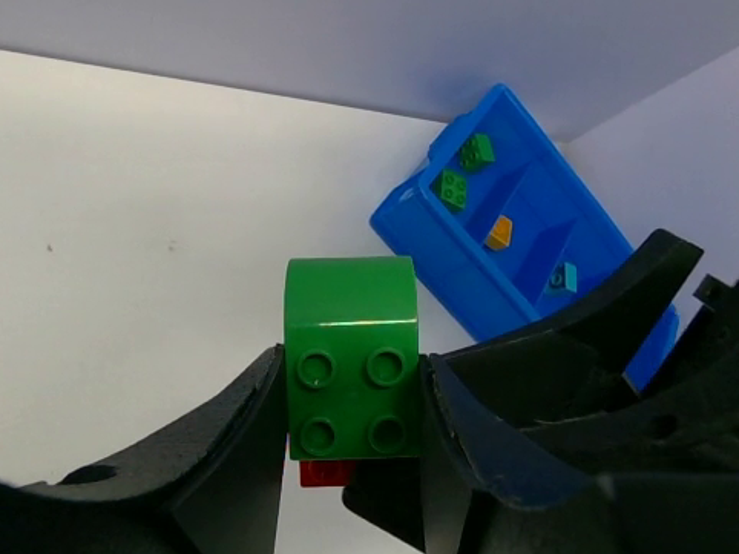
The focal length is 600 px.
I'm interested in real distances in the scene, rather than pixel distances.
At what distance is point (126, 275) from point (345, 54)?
0.857 feet

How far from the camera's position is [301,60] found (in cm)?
51.6

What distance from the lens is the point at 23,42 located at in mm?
422

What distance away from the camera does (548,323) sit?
0.204 m

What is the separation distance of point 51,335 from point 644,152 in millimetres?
676

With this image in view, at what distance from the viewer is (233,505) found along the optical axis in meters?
0.091

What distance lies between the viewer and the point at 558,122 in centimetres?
75.0

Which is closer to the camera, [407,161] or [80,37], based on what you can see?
[80,37]

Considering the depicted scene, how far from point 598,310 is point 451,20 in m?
0.389

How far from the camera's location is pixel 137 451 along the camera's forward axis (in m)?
0.085

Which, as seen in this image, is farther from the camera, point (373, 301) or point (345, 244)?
point (345, 244)

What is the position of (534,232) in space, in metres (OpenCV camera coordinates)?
(0.192, -0.051, 0.697)

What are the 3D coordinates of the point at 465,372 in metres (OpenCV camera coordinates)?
(0.032, 0.032, 0.200)

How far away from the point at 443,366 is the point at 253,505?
47mm

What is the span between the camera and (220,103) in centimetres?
51.2

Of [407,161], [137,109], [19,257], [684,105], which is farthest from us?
[684,105]

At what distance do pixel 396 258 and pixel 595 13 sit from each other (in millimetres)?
496

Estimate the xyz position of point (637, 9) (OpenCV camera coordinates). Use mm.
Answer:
(247, -246, 551)

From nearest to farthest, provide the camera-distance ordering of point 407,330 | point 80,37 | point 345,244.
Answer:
point 407,330
point 80,37
point 345,244

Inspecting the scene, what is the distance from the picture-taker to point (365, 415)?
14.1 centimetres

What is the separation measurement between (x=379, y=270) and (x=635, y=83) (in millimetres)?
665

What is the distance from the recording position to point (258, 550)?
0.355 feet

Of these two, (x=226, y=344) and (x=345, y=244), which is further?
(x=345, y=244)
